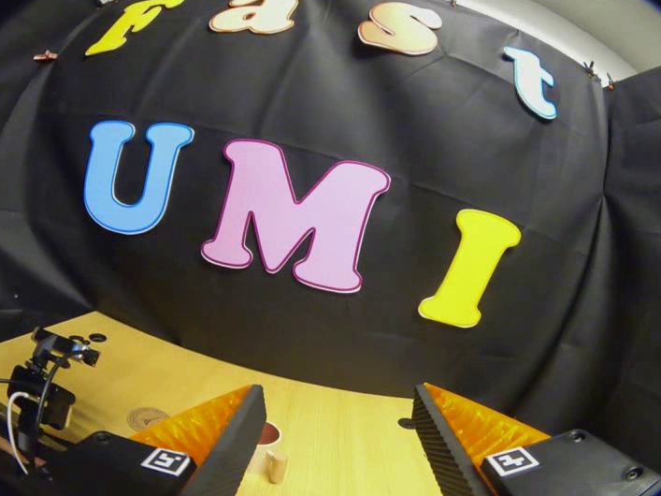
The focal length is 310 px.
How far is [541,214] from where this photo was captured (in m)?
0.609

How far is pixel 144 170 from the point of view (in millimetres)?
569

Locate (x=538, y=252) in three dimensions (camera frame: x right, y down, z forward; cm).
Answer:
(52.3, 0.8, 62.2)

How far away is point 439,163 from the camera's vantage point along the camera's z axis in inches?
23.43

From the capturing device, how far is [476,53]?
552 millimetres

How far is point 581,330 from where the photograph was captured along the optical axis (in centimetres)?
61.3

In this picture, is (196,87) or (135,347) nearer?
(196,87)

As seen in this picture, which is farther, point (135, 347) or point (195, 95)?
point (135, 347)

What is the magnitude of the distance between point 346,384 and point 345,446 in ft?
0.780

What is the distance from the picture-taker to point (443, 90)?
0.568 meters

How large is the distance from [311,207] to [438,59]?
52.3cm

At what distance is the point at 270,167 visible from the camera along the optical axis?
0.585m

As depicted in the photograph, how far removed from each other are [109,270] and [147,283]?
13.7 cm

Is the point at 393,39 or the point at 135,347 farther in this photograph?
the point at 135,347

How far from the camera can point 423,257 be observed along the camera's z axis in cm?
62.3

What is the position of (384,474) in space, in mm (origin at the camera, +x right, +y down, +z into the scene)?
(93, 453, 380)

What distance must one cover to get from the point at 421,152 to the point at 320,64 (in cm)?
32.0

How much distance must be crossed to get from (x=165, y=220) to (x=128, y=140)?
0.796 feet

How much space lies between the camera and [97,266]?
0.644 meters

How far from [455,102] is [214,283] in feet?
2.391

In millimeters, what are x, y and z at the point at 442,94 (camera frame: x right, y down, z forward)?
(254, -401, 570)
